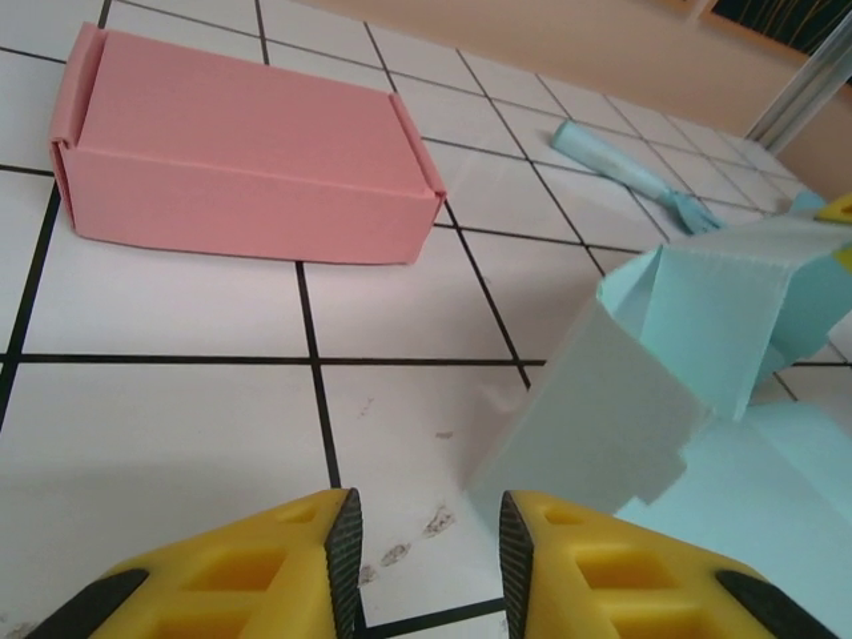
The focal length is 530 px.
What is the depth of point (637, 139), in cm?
55.8
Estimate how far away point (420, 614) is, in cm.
16.2
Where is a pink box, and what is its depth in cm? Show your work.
Location: (188, 149)
Opposite edges: (53, 122), (437, 210)
Apparent span = √((437 − 53)² + (210 − 122)²) = 394 px
Physical span ≈ 15.2 cm
Depth = focal length × physical span / apparent span = 530 × 15.2 / 394 = 20.4 cm
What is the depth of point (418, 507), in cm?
18.6
